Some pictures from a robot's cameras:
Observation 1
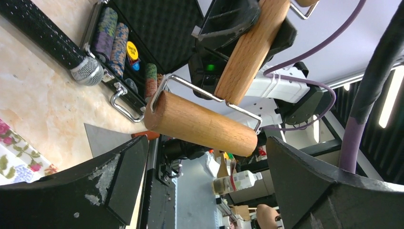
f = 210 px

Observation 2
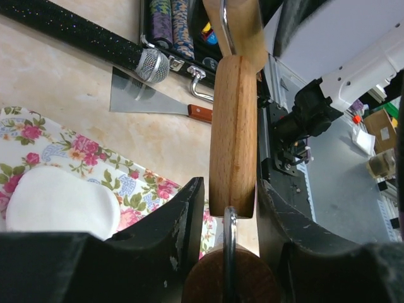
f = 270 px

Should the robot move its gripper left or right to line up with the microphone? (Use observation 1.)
left
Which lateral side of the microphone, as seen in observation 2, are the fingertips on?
right
